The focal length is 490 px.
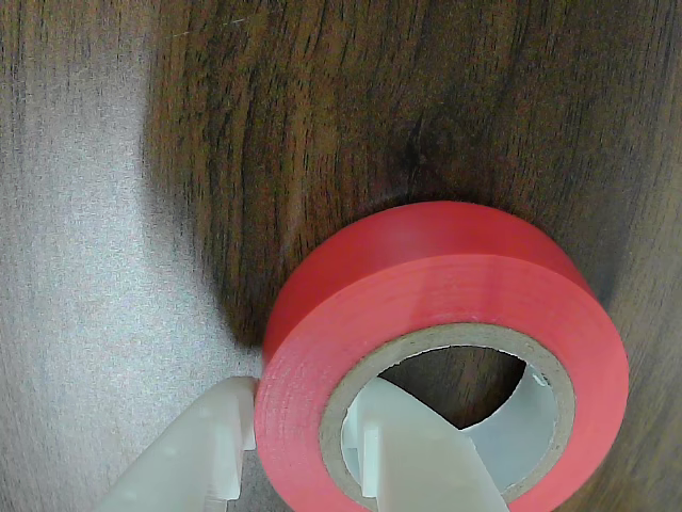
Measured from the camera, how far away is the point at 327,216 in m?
0.086

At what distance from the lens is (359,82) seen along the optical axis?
0.076 metres

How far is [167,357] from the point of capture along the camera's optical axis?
0.097 meters

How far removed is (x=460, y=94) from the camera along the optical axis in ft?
0.257

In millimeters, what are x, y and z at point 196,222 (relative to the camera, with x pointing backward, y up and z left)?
(-84, 3, 24)

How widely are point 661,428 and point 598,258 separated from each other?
10.1 cm

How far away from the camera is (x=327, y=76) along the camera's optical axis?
0.075 metres

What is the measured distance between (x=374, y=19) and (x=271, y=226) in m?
0.040

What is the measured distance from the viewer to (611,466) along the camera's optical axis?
5.56 inches

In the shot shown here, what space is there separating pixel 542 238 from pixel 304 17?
5.8 centimetres

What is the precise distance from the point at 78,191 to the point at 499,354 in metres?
0.095

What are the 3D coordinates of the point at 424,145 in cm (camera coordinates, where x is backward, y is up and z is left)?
(-8.2, 1.7, -1.6)

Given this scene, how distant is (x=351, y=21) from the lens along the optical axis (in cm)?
7.1

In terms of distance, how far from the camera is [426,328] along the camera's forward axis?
7.8 centimetres

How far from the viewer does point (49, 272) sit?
85 mm

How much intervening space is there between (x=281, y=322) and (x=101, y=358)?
4.5 centimetres

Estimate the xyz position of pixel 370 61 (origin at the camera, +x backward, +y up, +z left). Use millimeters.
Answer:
(-75, 29, -6)

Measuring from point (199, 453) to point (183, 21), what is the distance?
74mm
